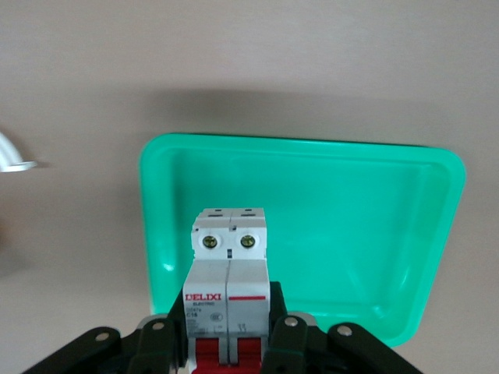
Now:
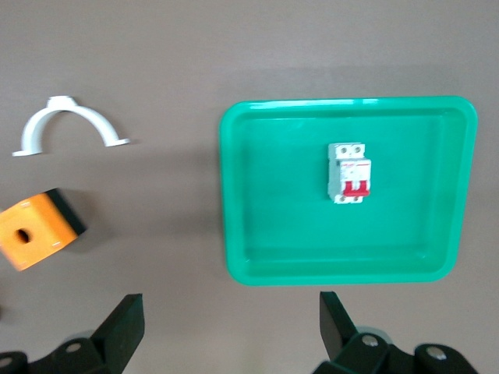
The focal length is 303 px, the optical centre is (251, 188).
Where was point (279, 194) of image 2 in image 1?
hidden
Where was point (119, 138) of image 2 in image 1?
[23, 159]
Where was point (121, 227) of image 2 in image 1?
[35, 258]
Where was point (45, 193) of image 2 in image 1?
out of view
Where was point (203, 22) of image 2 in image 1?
[121, 21]
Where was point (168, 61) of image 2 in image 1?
[79, 70]
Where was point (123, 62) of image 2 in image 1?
[19, 65]
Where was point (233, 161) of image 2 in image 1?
[159, 202]
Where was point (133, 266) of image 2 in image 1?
[53, 299]
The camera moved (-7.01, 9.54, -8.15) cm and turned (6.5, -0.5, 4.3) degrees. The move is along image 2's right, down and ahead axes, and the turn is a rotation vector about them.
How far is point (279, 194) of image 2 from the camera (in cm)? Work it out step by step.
In image 1: hidden, so can't triangulate
Depth by eye ≈ 44.0 cm
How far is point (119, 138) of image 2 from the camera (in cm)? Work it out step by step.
In image 1: (23, 159)
Lens distortion: small
Corrected for the turn = (23, 159) rotated by (-6.5, 0.5, -4.3) degrees = (27, 210)
Parallax in x = 27 - 119 = -92 px
Pixels from centre = 27 - 251 = -224 px
Depth = (focal length × move right - pixels from centre × move ahead) / parallax = (303 × (-7.01) - (-224) × (-8.15)) / (-92) = (-2124.03 - 1825.6) / (-92) = -3949.63 / (-92) = 42.9 cm
